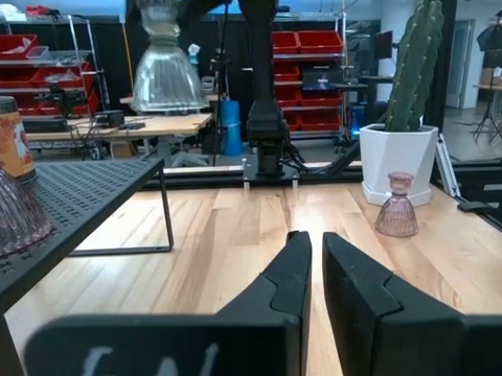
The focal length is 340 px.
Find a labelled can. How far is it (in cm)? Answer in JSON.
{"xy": [8, 151], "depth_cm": 35.4}
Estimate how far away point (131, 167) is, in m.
0.425
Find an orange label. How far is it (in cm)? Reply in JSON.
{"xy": [6, 128], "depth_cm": 35.2}
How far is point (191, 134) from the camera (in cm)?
205.9
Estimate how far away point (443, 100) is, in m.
0.687
